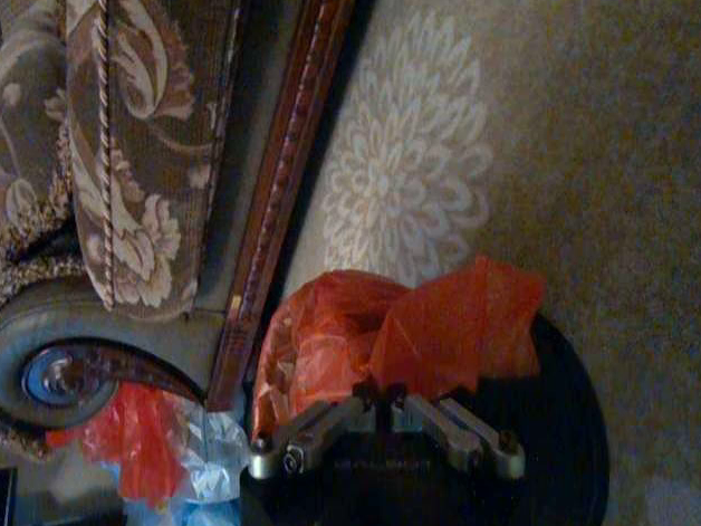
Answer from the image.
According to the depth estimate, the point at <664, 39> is 32.3cm from the camera.
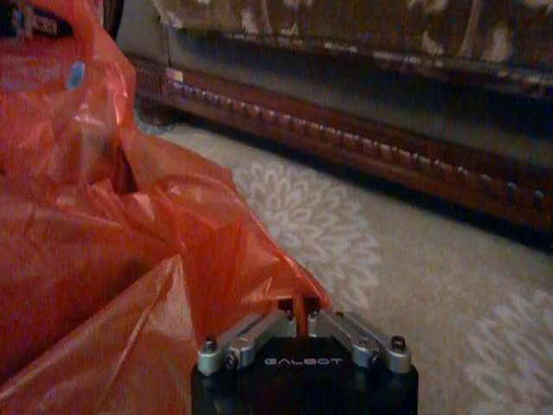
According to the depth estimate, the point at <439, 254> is 57.5cm from the camera.
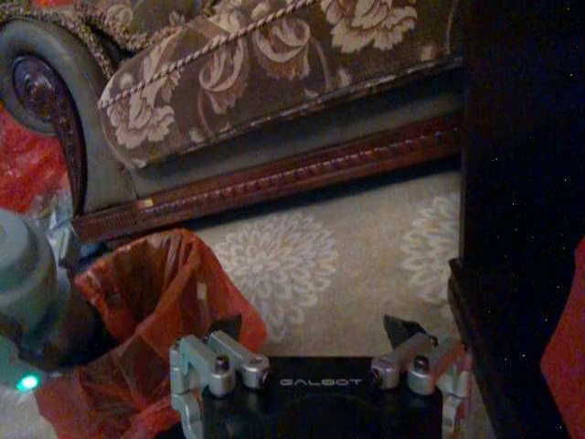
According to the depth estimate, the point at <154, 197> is 95.6cm from the camera.
